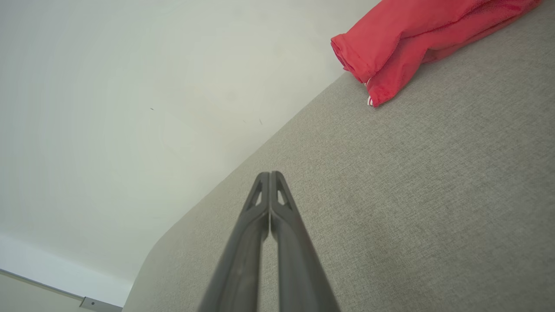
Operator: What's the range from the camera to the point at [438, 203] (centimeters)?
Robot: 15.9cm
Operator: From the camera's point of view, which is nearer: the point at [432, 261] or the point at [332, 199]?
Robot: the point at [432, 261]
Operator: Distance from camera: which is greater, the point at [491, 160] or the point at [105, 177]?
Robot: the point at [105, 177]
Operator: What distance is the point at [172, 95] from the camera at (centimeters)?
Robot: 58.6cm
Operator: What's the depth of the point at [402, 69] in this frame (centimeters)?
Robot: 23.3cm
